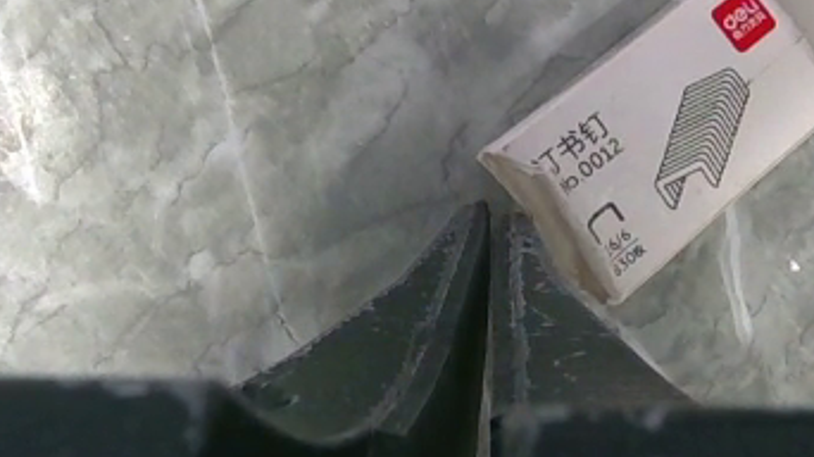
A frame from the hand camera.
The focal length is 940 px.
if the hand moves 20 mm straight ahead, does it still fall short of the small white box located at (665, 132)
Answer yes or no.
no
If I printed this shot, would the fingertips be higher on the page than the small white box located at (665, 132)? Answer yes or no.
no
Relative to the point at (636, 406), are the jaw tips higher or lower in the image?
higher
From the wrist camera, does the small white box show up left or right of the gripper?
right
